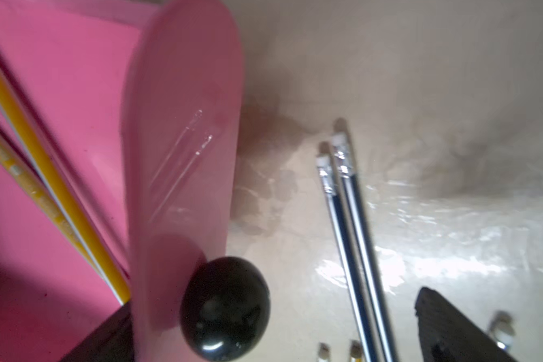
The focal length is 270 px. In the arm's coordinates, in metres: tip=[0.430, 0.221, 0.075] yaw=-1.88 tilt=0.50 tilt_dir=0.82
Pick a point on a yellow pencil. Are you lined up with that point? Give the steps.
Yellow pencil: at (116, 280)
Spot straight below the gripper: (336, 231)
Offset right in the image ≈ -0.107 m
Offset up in the image ≈ -0.028 m
Image right, in the arm's axes = (cos(yaw), sin(yaw)) = (cos(-1.88), sin(-1.88)) = (-0.304, -0.953)
Image up, in the arm's axes = (-sin(yaw), cos(yaw)) = (0.953, -0.304)
Move = offset right × image right + offset up × image up = -0.107 × (-0.304, -0.953) + (-0.028) × (0.953, -0.304) = (0.006, 0.110) m
Goal = tip + move = (0.430, 0.221) + (0.006, 0.110) = (0.436, 0.331) m
Length of the move = √(0.006² + 0.110²) = 0.110 m
Lined up (within 0.02 m)? 0.110 ≥ 0.02, so no
